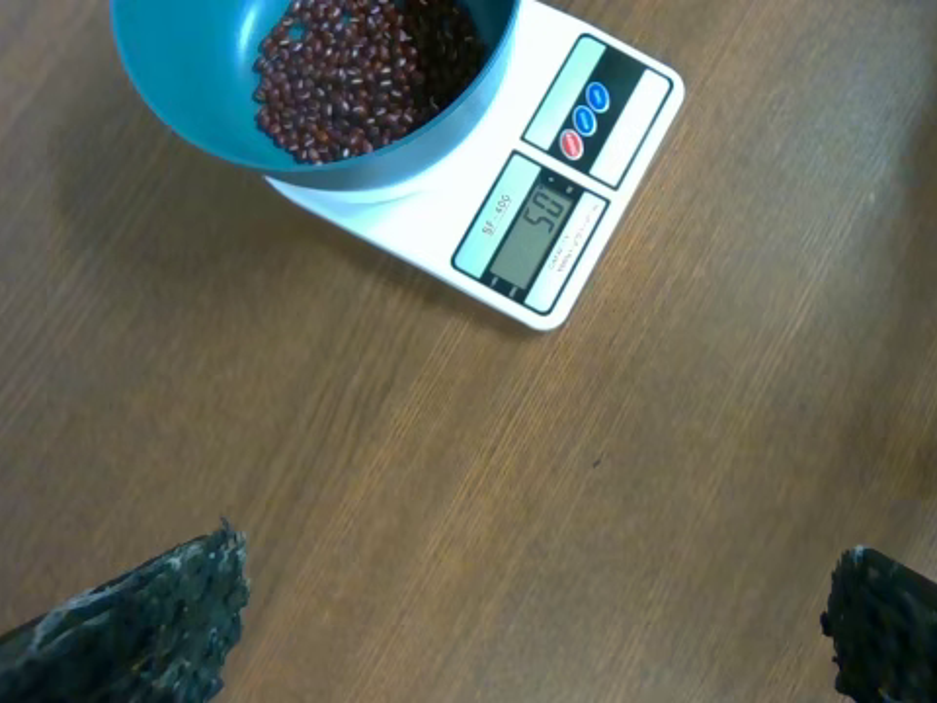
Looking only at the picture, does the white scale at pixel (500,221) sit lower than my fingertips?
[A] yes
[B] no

[B]

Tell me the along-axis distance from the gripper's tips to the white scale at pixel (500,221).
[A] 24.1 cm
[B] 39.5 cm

[A]

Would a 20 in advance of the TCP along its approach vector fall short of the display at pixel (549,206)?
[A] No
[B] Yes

[A]

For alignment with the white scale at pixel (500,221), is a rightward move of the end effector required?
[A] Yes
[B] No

[B]

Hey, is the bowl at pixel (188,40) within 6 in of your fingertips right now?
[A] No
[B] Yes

[A]

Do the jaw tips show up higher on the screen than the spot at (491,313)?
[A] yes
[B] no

[B]

